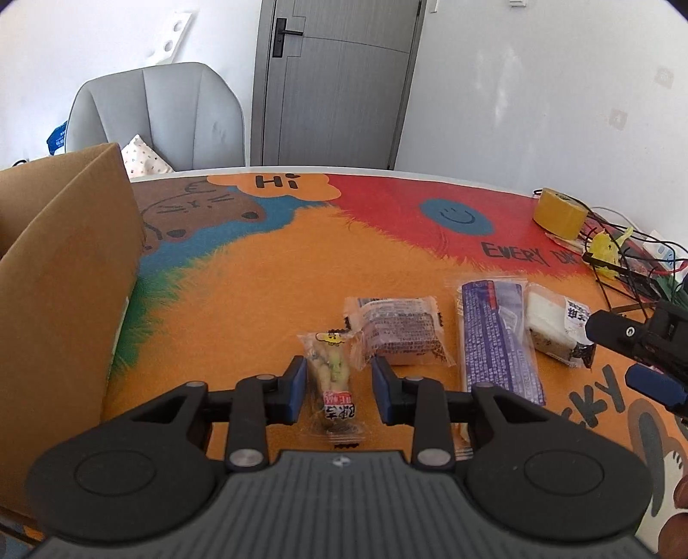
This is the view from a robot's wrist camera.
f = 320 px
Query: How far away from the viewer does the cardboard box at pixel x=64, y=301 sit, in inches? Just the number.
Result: 3.6
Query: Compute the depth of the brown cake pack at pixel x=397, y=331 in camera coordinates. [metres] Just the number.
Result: 0.167
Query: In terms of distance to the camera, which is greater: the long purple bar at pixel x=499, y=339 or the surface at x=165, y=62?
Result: surface at x=165, y=62
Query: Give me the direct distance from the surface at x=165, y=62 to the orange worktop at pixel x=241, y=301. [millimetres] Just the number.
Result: 1616
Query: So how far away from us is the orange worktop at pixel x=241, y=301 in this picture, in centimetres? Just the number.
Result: 20.1
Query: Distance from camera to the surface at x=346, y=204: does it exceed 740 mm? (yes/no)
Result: No
